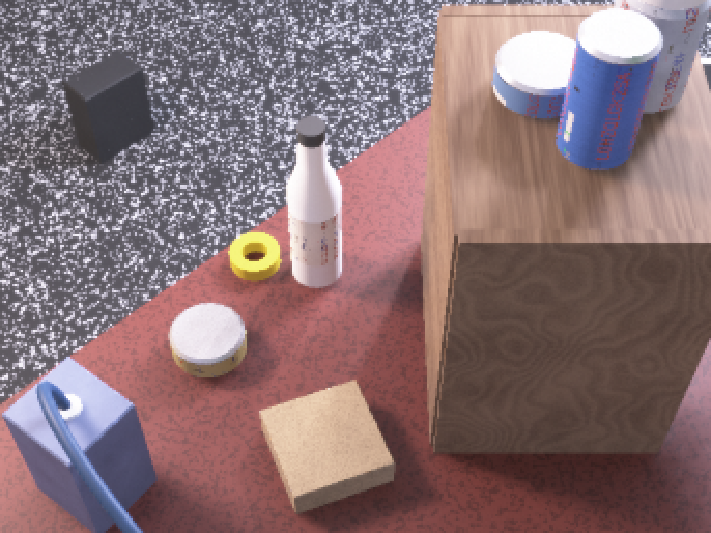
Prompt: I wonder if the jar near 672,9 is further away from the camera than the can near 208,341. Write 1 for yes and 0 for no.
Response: 0

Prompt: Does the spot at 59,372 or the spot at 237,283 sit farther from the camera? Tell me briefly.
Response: Looks like the spot at 237,283.

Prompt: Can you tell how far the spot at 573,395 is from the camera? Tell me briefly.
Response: Depth: 1053 millimetres.

